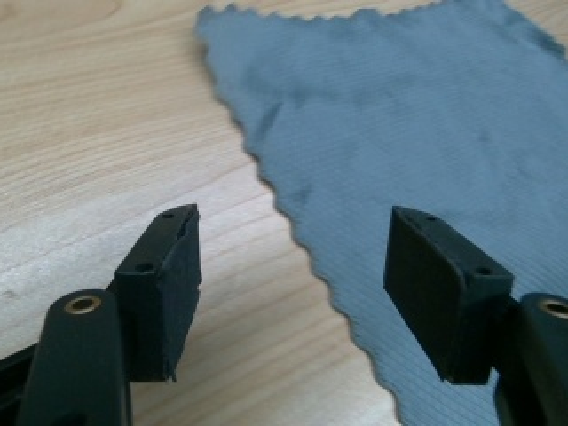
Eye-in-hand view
At which pixel can you see the cloth, and how far away, in cm? Answer skip if you can't see it.
Answer: (448, 134), 19.7 cm
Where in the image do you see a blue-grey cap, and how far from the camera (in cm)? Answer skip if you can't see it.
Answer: skip
